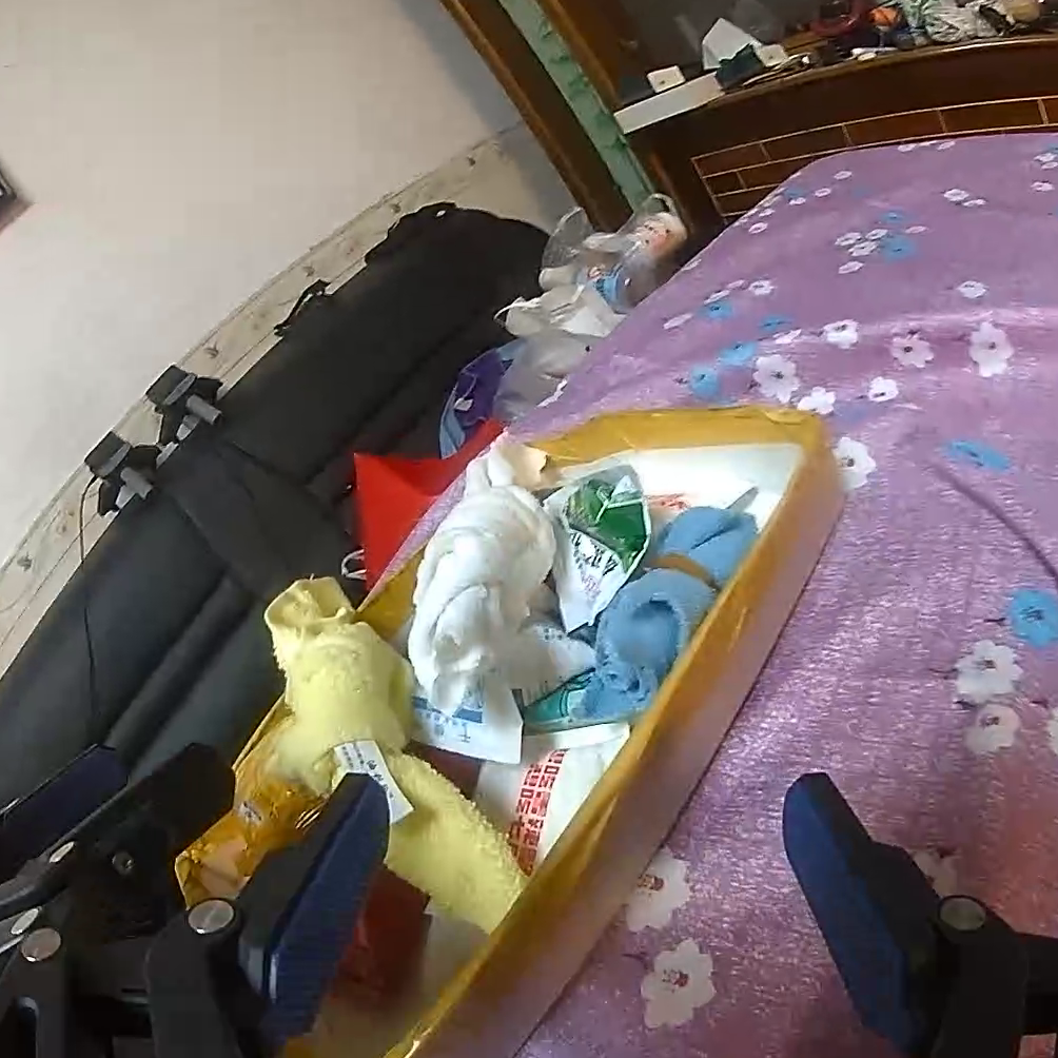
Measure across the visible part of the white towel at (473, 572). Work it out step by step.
True size ≈ 4.2 cm
Opposite edges: (425, 549), (531, 600)
Apparent size = √((531 - 425)² + (600 - 549)²) = 118 px
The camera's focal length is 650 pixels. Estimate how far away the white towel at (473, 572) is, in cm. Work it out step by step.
Depth = focal length × true size / apparent size = 650 × 4.2 / 118 = 23.1 cm
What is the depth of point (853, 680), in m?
0.199
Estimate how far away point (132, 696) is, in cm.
89.0
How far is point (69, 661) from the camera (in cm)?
83.7
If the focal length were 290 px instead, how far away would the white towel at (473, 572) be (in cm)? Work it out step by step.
Depth = focal length × true size / apparent size = 290 × 4.2 / 118 = 10.3 cm
